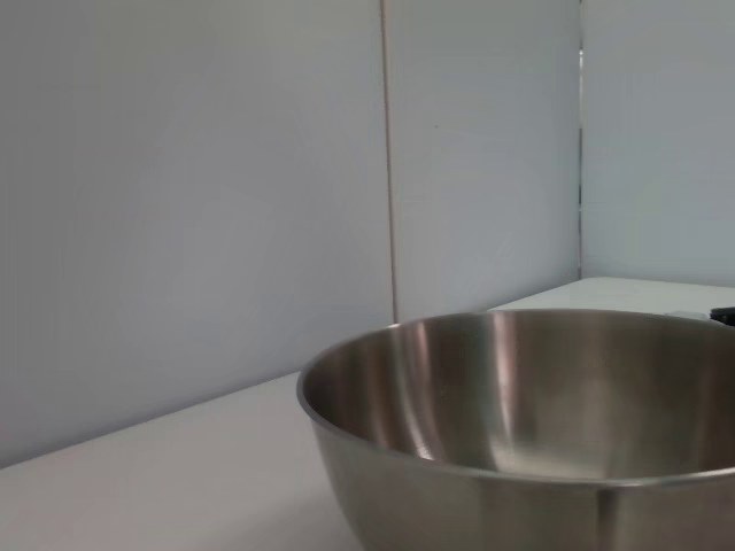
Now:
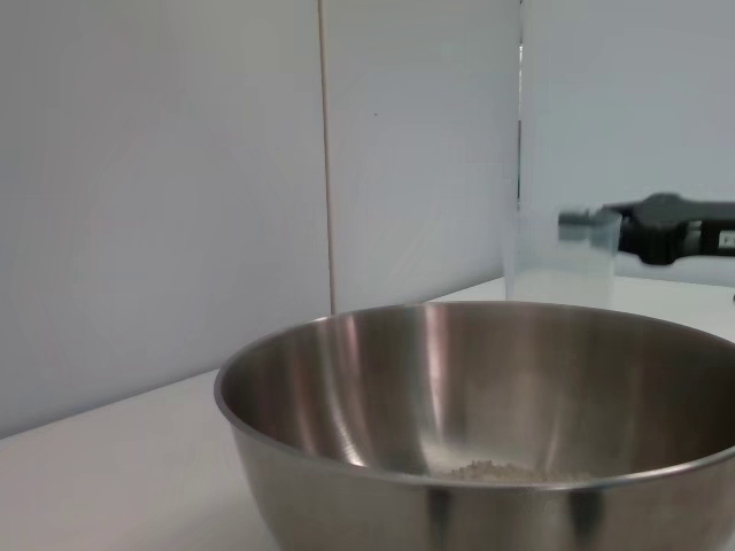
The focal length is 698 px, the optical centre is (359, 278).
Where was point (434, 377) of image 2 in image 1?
[503, 383]
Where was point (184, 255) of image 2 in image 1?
[257, 265]
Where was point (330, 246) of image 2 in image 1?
[394, 255]
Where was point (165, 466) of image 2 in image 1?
[246, 465]
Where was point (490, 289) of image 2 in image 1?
[555, 297]
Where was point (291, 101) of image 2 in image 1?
[356, 116]
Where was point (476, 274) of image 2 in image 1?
[538, 282]
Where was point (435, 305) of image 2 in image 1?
[503, 313]
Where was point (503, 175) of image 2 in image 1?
[565, 182]
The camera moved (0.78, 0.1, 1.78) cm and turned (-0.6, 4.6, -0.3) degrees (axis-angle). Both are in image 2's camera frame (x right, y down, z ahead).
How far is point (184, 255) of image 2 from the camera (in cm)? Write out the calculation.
In image 1: (257, 265)
Lens distortion: small
Corrected for the turn = (257, 265) rotated by (0.6, -4.6, 0.3) degrees = (199, 257)
Parallax in x = 199 - 184 = 15 px
Pixels from centre = 199 - 359 = -160 px
Depth = (focal length × move right - pixels from centre × move ahead) / parallax = (698 × 0.78 - (-160) × 1.78) / 15 = (544.44 - (-284.8)) / 15 = 829.24 / 15 = 55.3 cm
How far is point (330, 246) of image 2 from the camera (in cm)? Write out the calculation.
In image 1: (394, 255)
Lens distortion: small
Corrected for the turn = (394, 255) rotated by (0.6, -4.6, 0.3) degrees = (338, 248)
Parallax in x = 338 - 330 = 8 px, too small to triangulate
Estimated depth ≈ 68.3 cm
